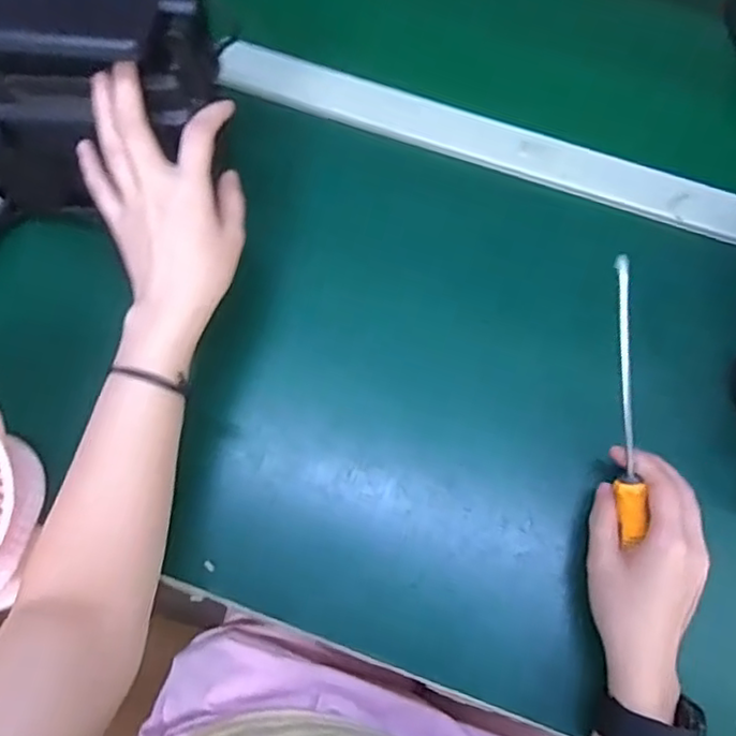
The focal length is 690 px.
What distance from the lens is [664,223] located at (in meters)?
0.517

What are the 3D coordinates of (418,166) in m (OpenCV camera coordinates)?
(0.046, -0.165, 0.577)

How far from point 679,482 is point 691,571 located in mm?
58

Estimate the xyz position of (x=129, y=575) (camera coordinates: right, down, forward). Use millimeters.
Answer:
(-143, 128, 421)

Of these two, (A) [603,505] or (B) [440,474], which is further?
(B) [440,474]

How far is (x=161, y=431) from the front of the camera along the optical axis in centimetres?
45.9

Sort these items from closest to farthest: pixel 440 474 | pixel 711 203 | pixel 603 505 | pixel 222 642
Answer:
pixel 603 505 → pixel 440 474 → pixel 711 203 → pixel 222 642

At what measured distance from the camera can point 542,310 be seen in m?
0.549

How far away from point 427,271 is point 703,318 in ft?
0.725

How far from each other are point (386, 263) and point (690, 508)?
0.306m

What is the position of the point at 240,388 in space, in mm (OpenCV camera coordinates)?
(-97, 19, 546)

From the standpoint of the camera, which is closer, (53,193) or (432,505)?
(432,505)

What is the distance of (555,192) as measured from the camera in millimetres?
547

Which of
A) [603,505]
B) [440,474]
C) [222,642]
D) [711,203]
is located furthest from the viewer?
[222,642]

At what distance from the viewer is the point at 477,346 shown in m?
0.565

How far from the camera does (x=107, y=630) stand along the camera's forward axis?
0.390 m

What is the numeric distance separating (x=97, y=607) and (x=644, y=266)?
44.7cm

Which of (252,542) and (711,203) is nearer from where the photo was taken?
(252,542)

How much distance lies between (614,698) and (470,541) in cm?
13.7

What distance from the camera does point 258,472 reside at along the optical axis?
0.512 metres

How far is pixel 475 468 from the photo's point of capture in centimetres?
51.5

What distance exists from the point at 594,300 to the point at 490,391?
108 millimetres

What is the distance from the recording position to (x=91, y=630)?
14.95 inches
